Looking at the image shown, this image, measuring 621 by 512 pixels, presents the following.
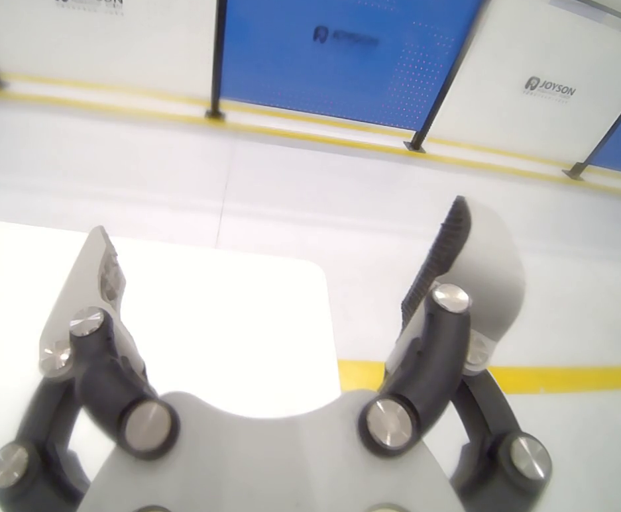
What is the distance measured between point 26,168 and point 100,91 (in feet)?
2.664

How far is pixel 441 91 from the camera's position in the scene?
204.9 cm

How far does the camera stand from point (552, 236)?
6.202 feet

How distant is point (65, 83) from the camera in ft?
5.775

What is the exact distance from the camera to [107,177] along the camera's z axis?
1400mm

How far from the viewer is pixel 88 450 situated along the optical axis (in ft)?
0.935

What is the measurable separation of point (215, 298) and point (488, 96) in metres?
2.453

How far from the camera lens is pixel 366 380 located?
3.662ft

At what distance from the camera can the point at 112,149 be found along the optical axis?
153.3 cm

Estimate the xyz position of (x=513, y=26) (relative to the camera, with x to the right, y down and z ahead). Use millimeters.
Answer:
(1243, -1377, 1792)

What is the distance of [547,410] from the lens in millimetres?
1164

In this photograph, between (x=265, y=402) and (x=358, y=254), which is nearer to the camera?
(x=265, y=402)

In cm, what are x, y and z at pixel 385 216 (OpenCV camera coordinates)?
(38.8, -20.3, 167.4)

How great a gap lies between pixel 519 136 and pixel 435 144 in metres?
0.649

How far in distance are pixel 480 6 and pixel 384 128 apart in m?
0.883

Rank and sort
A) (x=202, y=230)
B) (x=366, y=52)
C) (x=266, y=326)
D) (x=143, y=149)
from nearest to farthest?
(x=266, y=326), (x=202, y=230), (x=143, y=149), (x=366, y=52)

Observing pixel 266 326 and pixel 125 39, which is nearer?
pixel 266 326

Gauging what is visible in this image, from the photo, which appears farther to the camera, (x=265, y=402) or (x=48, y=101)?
(x=48, y=101)

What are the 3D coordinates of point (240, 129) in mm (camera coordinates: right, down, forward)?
(-438, -796, 1908)

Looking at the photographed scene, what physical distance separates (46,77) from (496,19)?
111.24 inches

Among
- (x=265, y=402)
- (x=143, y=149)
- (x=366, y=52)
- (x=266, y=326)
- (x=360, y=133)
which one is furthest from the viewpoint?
(x=360, y=133)

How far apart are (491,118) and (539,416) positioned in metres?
1.966

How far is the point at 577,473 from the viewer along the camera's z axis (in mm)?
1053
